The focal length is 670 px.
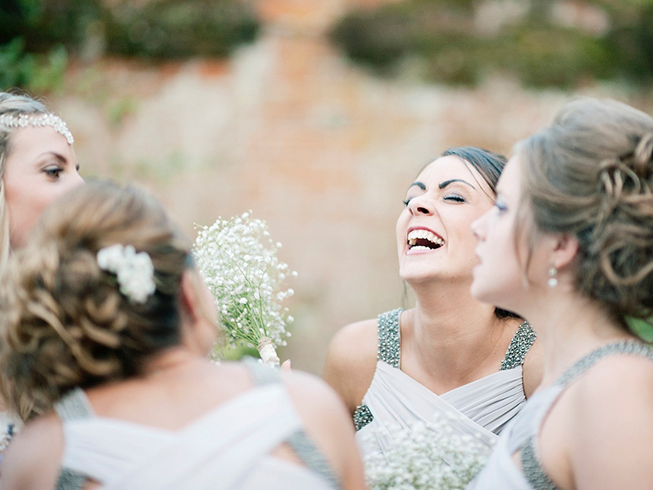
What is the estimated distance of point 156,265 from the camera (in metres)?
1.55

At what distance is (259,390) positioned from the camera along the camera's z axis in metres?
1.51

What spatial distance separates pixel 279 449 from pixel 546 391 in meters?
0.78

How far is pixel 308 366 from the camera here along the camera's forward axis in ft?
17.5

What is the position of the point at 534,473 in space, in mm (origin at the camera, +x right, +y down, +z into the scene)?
(531, 583, 1708)

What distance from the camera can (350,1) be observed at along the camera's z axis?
5.49 meters

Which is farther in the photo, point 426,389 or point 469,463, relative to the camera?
point 426,389

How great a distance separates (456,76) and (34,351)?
183 inches

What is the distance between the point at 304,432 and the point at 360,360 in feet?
5.32

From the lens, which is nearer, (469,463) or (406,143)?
(469,463)

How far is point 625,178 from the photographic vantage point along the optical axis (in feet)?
5.69

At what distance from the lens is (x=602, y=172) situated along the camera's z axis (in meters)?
1.73

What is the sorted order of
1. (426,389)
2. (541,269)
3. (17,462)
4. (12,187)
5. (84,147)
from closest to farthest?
(17,462), (541,269), (12,187), (426,389), (84,147)

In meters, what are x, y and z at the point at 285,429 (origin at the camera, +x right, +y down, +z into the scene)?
(-0.09, 0.40, 1.46)

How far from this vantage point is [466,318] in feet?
9.45

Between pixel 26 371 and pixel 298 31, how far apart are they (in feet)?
14.6

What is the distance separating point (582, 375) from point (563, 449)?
192 mm

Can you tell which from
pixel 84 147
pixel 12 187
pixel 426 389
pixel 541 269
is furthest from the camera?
pixel 84 147

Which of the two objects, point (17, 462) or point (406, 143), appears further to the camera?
point (406, 143)

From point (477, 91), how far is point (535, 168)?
12.7 feet

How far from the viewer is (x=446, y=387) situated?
290cm

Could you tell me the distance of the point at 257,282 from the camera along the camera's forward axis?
2.55m

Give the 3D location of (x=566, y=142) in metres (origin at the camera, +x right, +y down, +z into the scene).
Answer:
(0.65, -0.28, 1.81)
